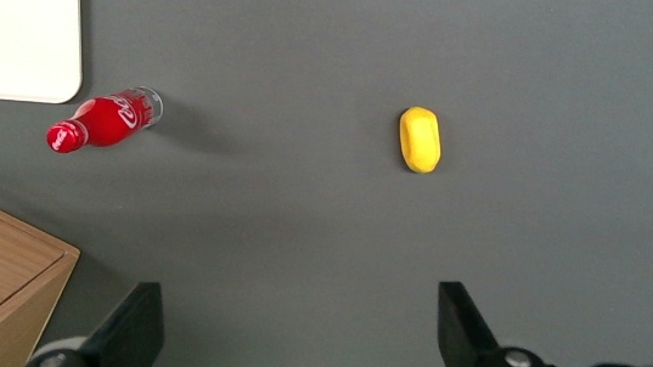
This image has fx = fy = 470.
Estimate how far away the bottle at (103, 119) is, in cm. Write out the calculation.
Physical span ≈ 5.2 cm
Edge pixels: (97, 97), (111, 145)
Span in the image = sqrt((111 - 97)^2 + (145 - 97)^2) = 50 px
Distance from the camera = focal length * physical span / span in the image = 470 * 5.2 / 50 = 48.9 cm
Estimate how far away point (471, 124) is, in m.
0.596
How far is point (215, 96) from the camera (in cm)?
58.9
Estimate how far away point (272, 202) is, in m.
0.617
